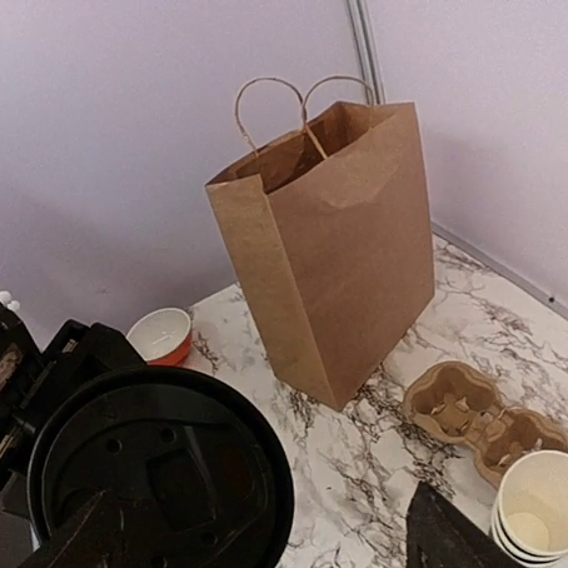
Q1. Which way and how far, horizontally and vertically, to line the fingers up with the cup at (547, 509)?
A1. Right: 0.267 metres; down: 0.224 metres.

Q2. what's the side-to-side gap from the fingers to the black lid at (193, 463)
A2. Left: 0.020 metres.

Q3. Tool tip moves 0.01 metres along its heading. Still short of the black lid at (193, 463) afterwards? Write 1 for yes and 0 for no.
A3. 1

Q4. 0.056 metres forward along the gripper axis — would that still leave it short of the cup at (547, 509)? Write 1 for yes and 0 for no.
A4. 1

